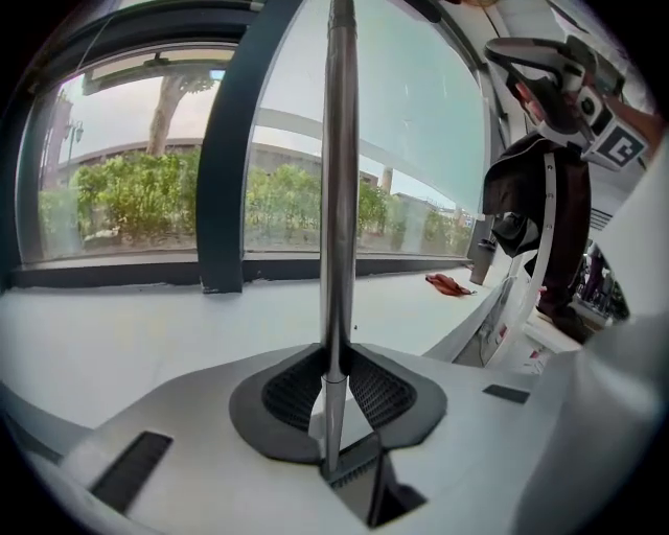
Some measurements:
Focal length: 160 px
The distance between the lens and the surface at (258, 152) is 31 centimeters.
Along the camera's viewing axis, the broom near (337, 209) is 7 centimeters out.
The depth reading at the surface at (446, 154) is 61 centimeters.
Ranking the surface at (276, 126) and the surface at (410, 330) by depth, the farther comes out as the surface at (276, 126).
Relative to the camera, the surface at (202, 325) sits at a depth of 18 centimeters.
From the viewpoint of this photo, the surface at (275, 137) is 31 centimeters away.
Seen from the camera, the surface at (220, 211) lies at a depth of 23 centimeters.
